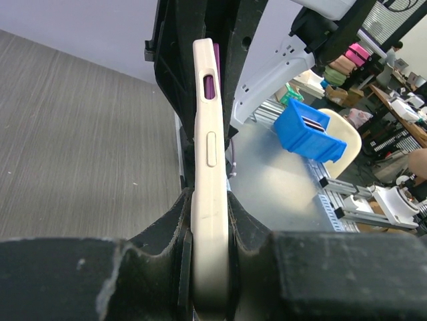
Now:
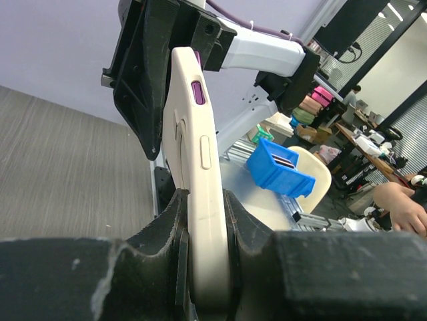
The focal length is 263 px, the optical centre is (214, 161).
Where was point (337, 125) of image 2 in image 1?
[372, 86]
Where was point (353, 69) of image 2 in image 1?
[397, 22]
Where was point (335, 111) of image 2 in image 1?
[370, 71]
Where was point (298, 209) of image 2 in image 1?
[325, 174]
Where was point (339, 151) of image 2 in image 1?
[370, 115]
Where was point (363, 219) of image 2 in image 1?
[395, 188]
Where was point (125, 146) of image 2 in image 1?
[150, 104]
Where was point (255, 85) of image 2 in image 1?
[290, 35]
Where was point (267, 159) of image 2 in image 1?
[297, 121]
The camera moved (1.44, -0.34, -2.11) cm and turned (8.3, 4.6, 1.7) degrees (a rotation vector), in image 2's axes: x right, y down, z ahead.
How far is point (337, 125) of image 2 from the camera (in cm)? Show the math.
Match in image 1: (372, 86)
Lens distortion: small
Without the rotation = (372, 86) rotated by (-8.3, -4.6, -1.7) degrees = (339, 124)
Shift in x = 339 - 337 = 2 px, too small to triangulate
Depth: about 308.2 cm
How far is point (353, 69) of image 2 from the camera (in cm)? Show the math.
Match in image 1: (397, 22)
Lens distortion: small
Without the rotation = (397, 22) rotated by (-8.3, -4.6, -1.7) degrees = (354, 68)
Shift in x = 354 - 353 = 1 px, too small to triangulate
Depth: about 443.1 cm
